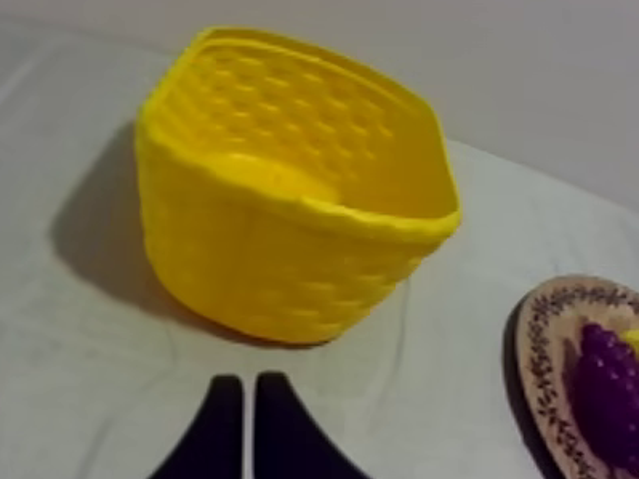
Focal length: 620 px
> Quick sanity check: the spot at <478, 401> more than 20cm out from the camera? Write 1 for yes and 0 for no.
1
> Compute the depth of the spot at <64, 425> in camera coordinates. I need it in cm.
About 28.6cm.
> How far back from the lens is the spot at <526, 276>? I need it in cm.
About 55.8cm.
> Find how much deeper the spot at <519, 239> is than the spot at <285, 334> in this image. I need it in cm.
About 24.0cm.
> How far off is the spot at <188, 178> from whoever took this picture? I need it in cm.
About 30.5cm.
